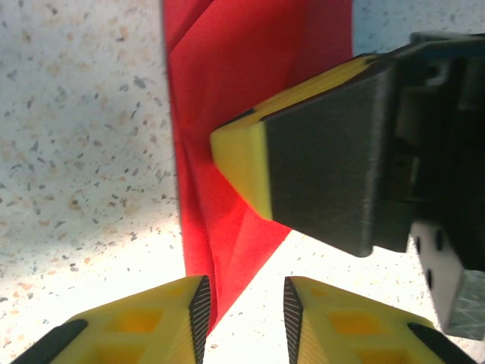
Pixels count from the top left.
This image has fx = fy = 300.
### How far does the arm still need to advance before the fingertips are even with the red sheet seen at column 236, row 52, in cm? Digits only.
6.7

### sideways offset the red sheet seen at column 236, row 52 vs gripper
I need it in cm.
0.5 left

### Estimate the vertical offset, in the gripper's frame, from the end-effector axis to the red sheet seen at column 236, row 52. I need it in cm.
6.5 up

